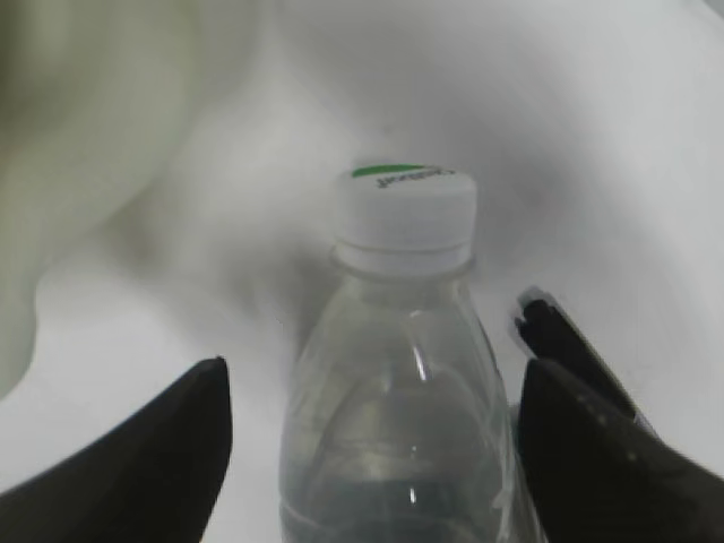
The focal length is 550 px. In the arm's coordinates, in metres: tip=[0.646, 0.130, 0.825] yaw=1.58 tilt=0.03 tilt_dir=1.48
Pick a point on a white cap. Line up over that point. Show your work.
White cap: at (403, 217)
Spot straight below the gripper: (366, 315)
Gap right in the picture ≈ 0.009 m
Gap up in the picture ≈ 0.030 m
Picture right, in the arm's axes = (cos(yaw), sin(yaw)) = (cos(1.58), sin(1.58)) = (-0.009, 1.000)
Picture up, in the arm's axes = (-sin(yaw), cos(yaw)) = (-1.000, -0.009)
Move = gap right · picture right + gap up · picture up = 0.009 · (-0.009, 1.000) + 0.030 · (-1.000, -0.009) = (-0.030, 0.009) m
Target = tip + move = (0.646, 0.130) + (-0.030, 0.009) = (0.616, 0.139) m
Length of the move = √((-0.030)² + 0.009²) = 0.031 m
Already lined up (within 0.02 m)? 0.031 ≥ 0.02, so no
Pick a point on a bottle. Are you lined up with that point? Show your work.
Bottle: at (398, 451)
Spot straight below the gripper: (366, 315)
Gap right in the picture ≈ 0.010 m
Gap up in the picture ≈ -0.044 m
Picture right, in the arm's axes = (cos(yaw), sin(yaw)) = (cos(1.58), sin(1.58)) = (-0.009, 1.000)
Picture up, in the arm's axes = (-sin(yaw), cos(yaw)) = (-1.000, -0.009)
Move = gap right · picture right + gap up · picture up = 0.010 · (-0.009, 1.000) + (-0.044) · (-1.000, -0.009) = (0.044, 0.010) m
Target = tip + move = (0.646, 0.130) + (0.044, 0.010) = (0.690, 0.140) m
Length of the move = √(0.044² + 0.010²) = 0.045 m
Lined up (within 0.02 m)? 0.045 ≥ 0.02, so no
